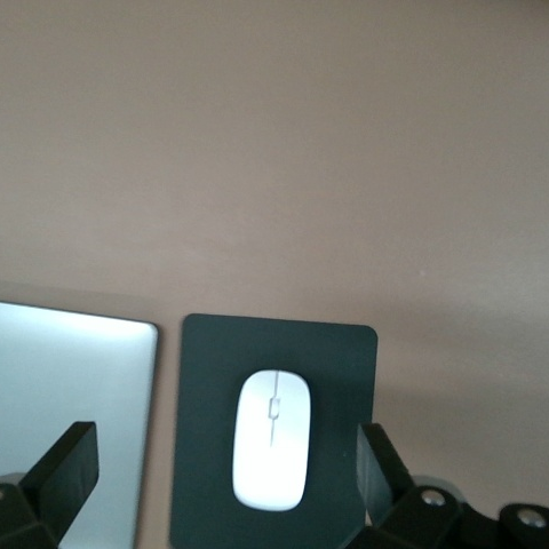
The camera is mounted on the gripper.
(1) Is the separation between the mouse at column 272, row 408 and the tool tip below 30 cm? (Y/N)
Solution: Y.
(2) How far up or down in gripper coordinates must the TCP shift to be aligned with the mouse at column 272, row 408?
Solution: 5.9 cm down.
